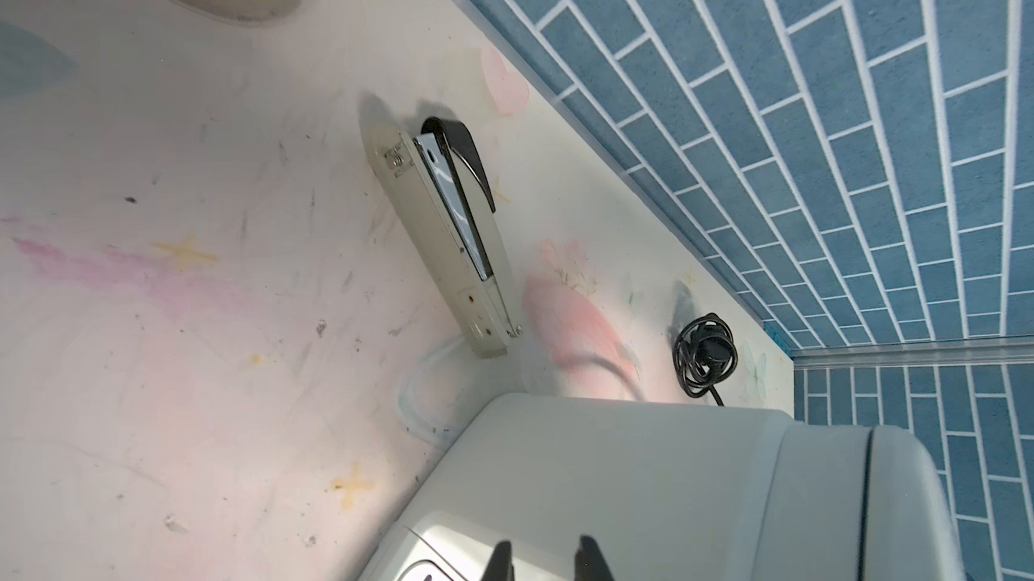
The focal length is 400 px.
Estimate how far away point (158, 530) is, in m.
0.17
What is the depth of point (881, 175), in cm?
41.4
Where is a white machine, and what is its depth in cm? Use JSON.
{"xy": [771, 531], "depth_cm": 13.9}
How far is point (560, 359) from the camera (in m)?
0.35
